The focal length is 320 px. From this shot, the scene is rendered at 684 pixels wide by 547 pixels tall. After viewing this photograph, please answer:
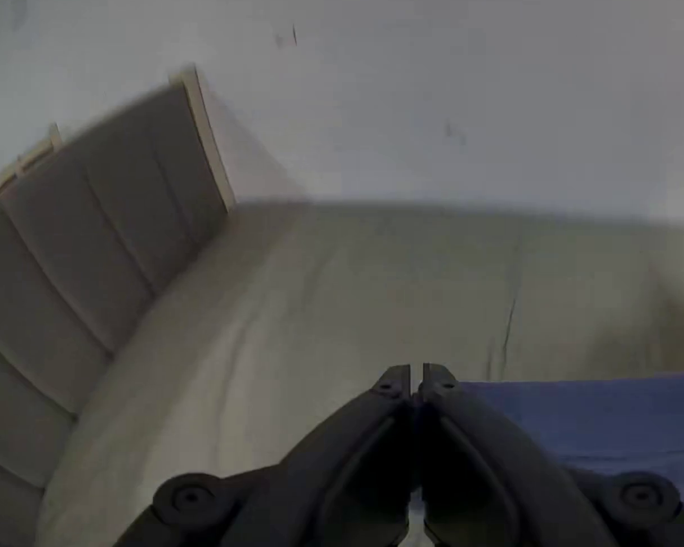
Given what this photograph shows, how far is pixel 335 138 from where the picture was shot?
0.648 m

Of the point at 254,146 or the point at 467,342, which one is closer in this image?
the point at 467,342

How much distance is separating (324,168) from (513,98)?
1.425 ft

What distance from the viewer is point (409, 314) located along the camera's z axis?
1.546ft

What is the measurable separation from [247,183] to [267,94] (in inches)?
10.21

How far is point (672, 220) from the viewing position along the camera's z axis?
468mm

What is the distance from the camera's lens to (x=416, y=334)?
443mm

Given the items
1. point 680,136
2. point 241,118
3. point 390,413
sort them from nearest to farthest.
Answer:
point 390,413 → point 680,136 → point 241,118

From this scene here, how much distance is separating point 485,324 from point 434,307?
0.269 ft

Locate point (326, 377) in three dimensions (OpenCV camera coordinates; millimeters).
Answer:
(-24, 140, 423)

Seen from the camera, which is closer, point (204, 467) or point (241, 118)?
point (204, 467)

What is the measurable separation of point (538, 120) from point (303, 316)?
55.2 centimetres

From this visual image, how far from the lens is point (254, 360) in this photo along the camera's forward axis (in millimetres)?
464

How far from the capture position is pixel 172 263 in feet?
2.167

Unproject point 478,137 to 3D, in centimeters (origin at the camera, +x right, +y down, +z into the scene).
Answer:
(25.9, -26.4, 54.2)

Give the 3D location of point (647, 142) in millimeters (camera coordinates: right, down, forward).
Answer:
(601, -255, 395)

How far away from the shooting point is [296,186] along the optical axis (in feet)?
2.538

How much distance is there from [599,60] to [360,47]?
448mm

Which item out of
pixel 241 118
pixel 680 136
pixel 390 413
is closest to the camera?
pixel 390 413

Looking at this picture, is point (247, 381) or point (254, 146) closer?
point (247, 381)

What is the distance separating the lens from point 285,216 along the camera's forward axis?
0.739m

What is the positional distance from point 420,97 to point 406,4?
0.592 feet

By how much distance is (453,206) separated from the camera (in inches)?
25.59
